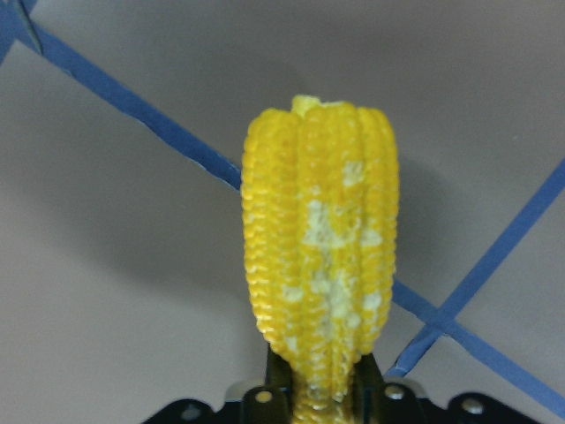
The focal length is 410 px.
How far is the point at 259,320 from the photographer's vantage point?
13.5 cm

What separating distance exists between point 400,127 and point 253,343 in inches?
4.94

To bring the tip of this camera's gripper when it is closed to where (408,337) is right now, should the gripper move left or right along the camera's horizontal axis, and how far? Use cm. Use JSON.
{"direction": "right", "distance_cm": 5.0}

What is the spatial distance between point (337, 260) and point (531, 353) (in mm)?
153

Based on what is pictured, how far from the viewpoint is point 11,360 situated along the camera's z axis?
20.3cm

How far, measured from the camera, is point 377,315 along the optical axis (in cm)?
13.0

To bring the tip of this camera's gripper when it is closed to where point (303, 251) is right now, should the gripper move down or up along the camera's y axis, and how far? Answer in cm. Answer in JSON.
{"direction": "up", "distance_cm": 4.6}

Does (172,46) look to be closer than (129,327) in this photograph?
Yes

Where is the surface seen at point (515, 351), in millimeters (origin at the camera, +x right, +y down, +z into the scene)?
(118, 71, 210)

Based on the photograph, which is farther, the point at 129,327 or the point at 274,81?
the point at 129,327

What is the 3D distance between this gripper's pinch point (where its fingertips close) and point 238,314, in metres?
0.055

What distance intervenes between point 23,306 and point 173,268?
7.6 cm

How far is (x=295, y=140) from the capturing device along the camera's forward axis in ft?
0.403

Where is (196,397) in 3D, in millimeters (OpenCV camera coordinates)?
(-45, 94, 210)

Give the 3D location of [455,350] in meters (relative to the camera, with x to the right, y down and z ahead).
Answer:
(0.087, 0.070, 0.208)

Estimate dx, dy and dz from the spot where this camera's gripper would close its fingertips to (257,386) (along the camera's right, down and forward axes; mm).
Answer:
(-20, -8, -43)

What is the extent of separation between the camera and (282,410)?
107 millimetres

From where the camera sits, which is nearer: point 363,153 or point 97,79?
point 363,153

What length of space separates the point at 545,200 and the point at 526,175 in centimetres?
1.6

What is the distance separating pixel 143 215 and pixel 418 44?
5.70 inches

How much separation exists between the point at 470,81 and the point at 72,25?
17.5 centimetres

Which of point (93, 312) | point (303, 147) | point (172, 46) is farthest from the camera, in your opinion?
point (93, 312)

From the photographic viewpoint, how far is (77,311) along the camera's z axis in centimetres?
19.9

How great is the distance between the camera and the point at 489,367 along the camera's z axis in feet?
0.692

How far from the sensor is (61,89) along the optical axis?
179 mm

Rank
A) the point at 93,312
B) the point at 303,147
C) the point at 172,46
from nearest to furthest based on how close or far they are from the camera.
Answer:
the point at 303,147
the point at 172,46
the point at 93,312

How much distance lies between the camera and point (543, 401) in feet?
0.710
